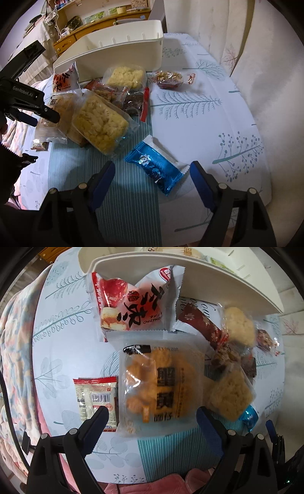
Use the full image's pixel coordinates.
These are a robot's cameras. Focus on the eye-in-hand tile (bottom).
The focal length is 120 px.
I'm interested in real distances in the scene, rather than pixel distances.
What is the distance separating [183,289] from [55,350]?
216 millimetres

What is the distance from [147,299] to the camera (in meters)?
0.085

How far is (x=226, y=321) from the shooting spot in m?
0.128

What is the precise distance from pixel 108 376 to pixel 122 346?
67 mm

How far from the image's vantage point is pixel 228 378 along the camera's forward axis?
117mm

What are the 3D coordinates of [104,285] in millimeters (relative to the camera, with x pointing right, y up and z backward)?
(-43, 83, -77)

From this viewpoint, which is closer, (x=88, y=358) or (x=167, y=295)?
(x=167, y=295)

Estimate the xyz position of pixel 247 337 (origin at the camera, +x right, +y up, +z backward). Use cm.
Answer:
(15.1, 6.1, -12.9)

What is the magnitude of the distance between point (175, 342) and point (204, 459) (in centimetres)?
23.9

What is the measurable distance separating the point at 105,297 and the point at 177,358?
8.7 cm

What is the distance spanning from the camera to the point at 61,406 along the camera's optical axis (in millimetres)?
155

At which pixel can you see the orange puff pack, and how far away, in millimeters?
(161, 387), 98 millimeters

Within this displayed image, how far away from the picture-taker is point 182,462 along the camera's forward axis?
0.586ft

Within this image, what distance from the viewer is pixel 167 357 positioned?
10.1 cm

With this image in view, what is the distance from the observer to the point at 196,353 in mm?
113

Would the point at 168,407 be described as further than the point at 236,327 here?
No

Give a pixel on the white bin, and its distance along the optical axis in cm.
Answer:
(219, 287), 9.4 cm

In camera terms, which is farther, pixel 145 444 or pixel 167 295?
pixel 145 444

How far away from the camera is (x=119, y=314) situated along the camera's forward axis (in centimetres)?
9.1
